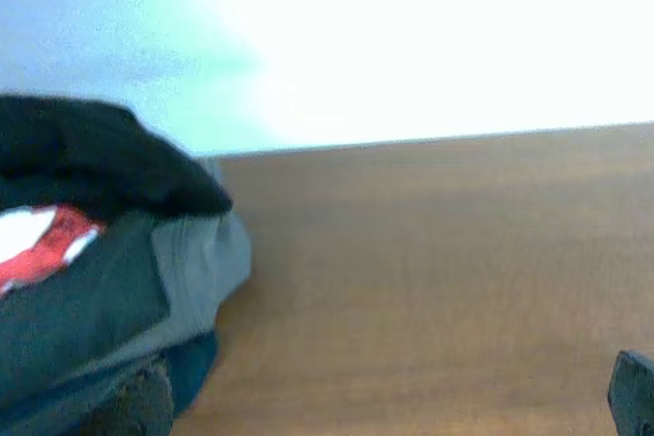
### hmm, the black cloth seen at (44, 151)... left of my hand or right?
Left.

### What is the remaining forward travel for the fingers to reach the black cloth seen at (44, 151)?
Approximately 7.9 inches.

